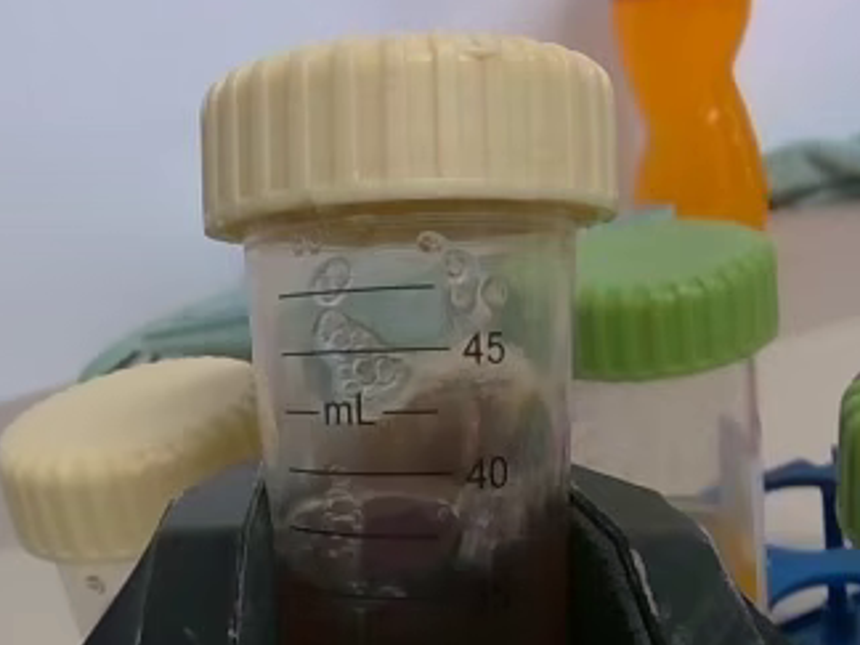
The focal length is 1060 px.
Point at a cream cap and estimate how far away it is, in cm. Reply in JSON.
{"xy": [402, 120], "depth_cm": 7.3}
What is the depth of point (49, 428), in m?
0.135
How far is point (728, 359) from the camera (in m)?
0.141
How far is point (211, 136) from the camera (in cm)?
8.3
